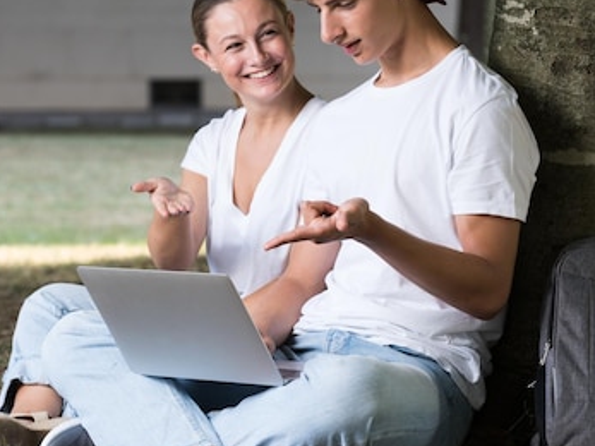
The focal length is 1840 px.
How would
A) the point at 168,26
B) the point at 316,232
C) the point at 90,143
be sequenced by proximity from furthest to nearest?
the point at 168,26 → the point at 90,143 → the point at 316,232

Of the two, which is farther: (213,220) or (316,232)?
(213,220)

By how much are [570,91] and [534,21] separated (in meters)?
0.20

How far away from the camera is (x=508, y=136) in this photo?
3.93 metres

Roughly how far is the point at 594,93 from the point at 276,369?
1.06 meters

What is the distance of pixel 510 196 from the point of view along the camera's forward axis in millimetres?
3875

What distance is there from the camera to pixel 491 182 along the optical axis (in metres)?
3.87

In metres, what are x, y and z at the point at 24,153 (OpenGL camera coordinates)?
(-2.50, 0.64, -16.86)

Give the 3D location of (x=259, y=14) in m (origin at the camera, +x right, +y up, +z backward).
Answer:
(-0.09, 0.50, -4.43)

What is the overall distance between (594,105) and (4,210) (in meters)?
7.79

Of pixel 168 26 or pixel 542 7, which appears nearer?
pixel 542 7

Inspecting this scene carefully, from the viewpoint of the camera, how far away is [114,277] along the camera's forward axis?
389 cm

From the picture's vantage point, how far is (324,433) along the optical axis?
3760mm

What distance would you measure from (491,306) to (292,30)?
1.00 m

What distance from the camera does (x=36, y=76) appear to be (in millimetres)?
24759

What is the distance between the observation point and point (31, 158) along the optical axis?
16.2 metres

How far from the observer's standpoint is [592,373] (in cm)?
384

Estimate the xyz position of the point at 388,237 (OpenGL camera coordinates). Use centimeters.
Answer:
(18, -3, -364)

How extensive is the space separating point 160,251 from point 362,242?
0.91m

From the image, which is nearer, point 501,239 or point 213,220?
point 501,239

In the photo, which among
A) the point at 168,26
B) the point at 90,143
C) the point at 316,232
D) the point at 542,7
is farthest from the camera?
the point at 168,26

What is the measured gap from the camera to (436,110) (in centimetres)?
400

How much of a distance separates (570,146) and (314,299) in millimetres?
727
